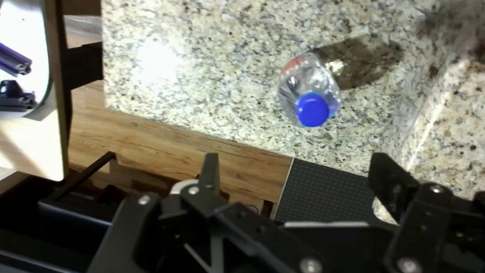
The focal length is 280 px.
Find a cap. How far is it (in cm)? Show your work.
Location: (312, 107)
Edge pixels: (312, 91), (312, 126)
Apparent size = 126 - 91 = 35 px
True size ≈ 3.3 cm
Distance from the camera = focal length * true size / apparent size = 280 * 3.3 / 35 = 26.4 cm
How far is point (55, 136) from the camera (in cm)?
53.7
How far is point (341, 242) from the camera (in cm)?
8.8
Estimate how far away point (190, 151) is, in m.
1.53
